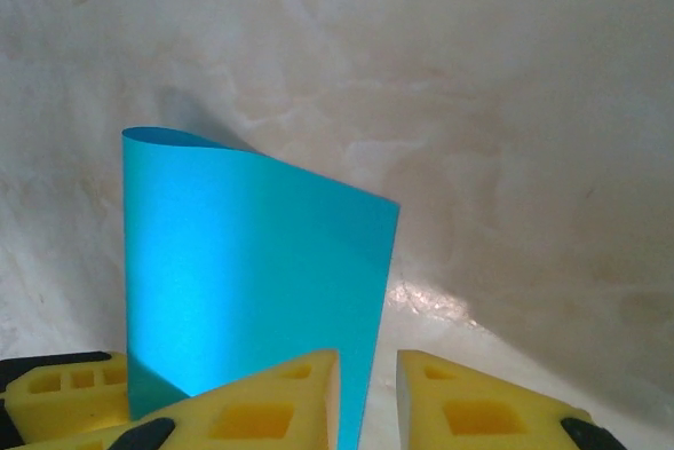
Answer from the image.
Q1. Locate the sheet with one point.
A1. 252,255

